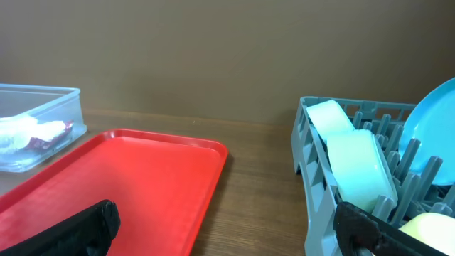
From the hand's current position, the red tray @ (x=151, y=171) is to the left.
The along-axis distance from the fingertips to the red tray works out to 277 millimetres.
